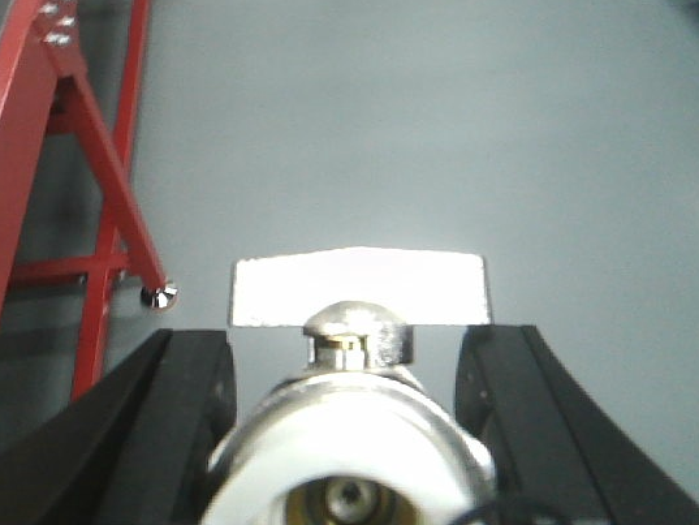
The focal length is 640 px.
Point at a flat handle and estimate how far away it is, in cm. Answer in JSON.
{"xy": [362, 289], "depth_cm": 13.4}
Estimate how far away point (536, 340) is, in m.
0.117
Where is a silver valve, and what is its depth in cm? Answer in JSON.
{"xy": [350, 440], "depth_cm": 10.0}
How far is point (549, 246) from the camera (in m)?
1.439
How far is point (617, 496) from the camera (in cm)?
8.2
